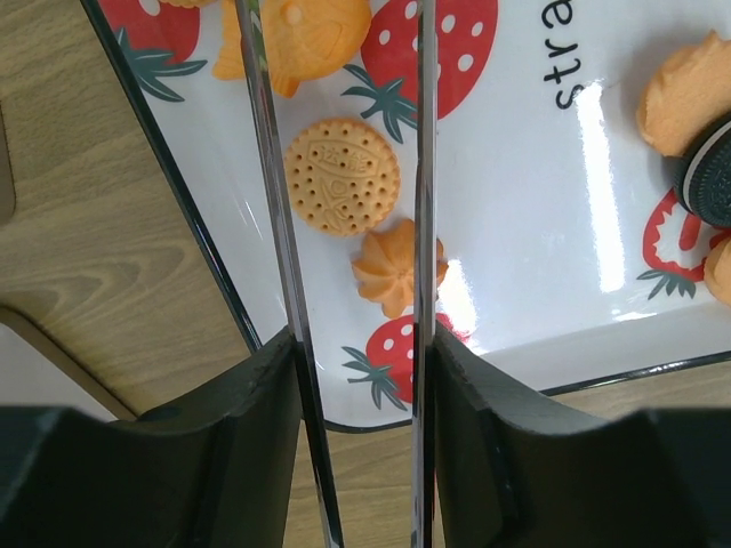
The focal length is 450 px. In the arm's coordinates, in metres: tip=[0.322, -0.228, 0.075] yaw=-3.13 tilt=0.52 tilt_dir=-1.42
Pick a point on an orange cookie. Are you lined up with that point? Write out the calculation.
Orange cookie: pixel (384, 267)
Going straight down, the gripper lands at: (374, 276)
Gap right in the picture ≈ 0.004 m
Gap up in the picture ≈ 0.005 m
Picture right, in the arm's axes = (cos(yaw), sin(yaw)) = (cos(-3.13), sin(-3.13)) = (-1.000, -0.012)
Picture up, in the arm's axes = (-sin(yaw), cos(yaw)) = (0.012, -1.000)
Move = gap right × picture right + gap up × picture up = 0.004 × (-1.000, -0.012) + 0.005 × (0.012, -1.000) = (-0.004, -0.005) m
Target = tip + move = (0.322, -0.228) + (-0.004, -0.005) = (0.318, -0.233) m
Length of the move = √((-0.004)² + (-0.005)²) = 0.006 m
Lined up (within 0.02 m)? 0.006 < 0.02, so yes
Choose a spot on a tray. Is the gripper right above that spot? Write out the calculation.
Tray: pixel (572, 285)
Going straight down, the gripper lands at: (374, 276)
Gap right in the picture ≈ 0.090 m
Gap up in the picture ≈ -0.006 m
Picture right, in the arm's axes = (cos(yaw), sin(yaw)) = (cos(-3.13), sin(-3.13)) = (-1.000, -0.012)
Picture up, in the arm's axes = (-sin(yaw), cos(yaw)) = (0.012, -1.000)
Move = gap right × picture right + gap up × picture up = 0.090 × (-1.000, -0.012) + (-0.006) × (0.012, -1.000) = (-0.090, 0.005) m
Target = tip + move = (0.322, -0.228) + (-0.090, 0.005) = (0.232, -0.223) m
Length of the move = √((-0.090)² + 0.005²) = 0.090 m
Lined up (within 0.02 m)? 0.090 ≥ 0.02, so no
